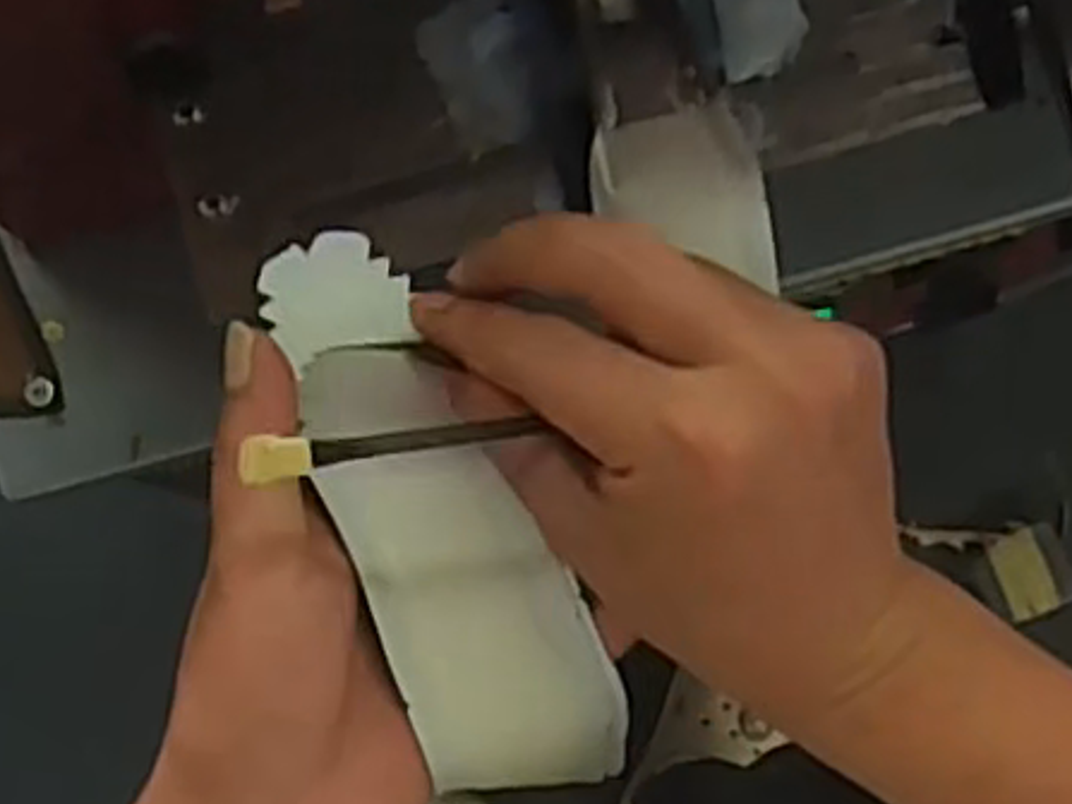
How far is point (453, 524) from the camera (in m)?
0.359
